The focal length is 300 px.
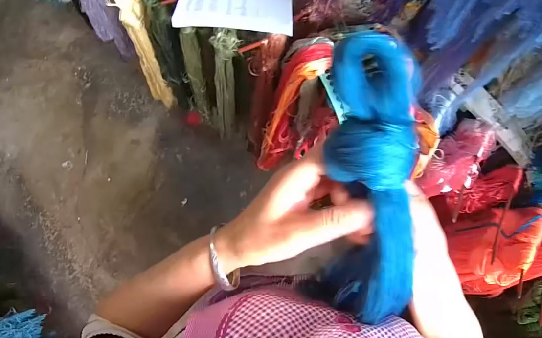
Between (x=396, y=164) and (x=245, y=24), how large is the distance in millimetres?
403

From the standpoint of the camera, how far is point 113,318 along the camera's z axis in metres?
0.275

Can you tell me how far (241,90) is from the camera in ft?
2.490

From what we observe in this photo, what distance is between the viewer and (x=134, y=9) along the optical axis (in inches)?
23.67

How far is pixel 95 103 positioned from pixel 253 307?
156.6 centimetres

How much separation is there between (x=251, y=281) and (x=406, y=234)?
0.352 meters

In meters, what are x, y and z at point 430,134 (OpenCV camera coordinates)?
(0.224, -0.051, 0.383)

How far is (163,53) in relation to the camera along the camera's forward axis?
2.350 ft

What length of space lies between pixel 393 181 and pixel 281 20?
0.410 metres

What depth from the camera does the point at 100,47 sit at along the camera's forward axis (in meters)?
1.558

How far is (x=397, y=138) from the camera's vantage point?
17.7 cm

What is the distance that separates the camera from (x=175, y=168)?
137.6cm

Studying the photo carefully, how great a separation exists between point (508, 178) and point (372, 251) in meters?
0.424

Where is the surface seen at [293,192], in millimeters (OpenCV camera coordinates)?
(17, 18, 232)

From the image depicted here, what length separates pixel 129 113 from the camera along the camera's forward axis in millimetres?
1419

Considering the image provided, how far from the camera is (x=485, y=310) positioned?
586 mm

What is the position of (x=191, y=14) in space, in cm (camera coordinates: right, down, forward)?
(-13.3, -27.5, 47.3)
